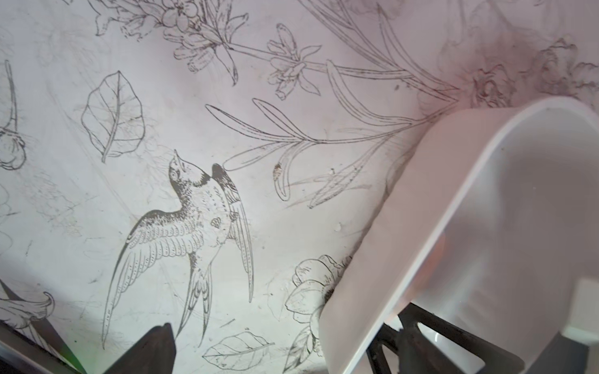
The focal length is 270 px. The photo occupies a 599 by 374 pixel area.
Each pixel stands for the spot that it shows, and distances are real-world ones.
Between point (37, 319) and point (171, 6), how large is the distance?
211 mm

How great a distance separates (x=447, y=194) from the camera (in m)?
0.162

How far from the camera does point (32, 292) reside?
172 millimetres

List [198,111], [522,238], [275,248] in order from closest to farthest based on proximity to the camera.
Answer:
[198,111], [275,248], [522,238]

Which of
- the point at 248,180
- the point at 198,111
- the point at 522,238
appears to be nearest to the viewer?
the point at 198,111

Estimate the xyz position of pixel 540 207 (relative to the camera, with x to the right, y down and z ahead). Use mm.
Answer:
(226, 18, 266)

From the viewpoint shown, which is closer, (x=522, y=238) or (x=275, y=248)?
(x=275, y=248)

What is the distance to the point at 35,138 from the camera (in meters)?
0.149

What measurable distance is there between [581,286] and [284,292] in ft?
0.582

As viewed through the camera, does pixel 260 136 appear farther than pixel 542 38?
No

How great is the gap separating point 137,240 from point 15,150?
8.1 centimetres

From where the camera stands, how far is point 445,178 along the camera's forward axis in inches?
6.70

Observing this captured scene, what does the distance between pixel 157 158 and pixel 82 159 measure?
0.136 ft

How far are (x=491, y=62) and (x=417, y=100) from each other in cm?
6.4

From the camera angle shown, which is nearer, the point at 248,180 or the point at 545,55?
the point at 248,180

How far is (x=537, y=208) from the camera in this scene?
267 mm

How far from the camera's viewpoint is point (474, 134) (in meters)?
0.167

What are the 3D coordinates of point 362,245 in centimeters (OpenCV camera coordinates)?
(5.0, 4.4, 22.2)

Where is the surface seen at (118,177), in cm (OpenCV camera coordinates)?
(-11.4, -0.5, 16.6)

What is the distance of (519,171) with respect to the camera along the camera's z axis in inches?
9.83

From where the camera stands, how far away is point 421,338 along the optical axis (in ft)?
0.275

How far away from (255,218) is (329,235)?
0.061m

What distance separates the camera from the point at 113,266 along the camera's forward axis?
0.593 feet
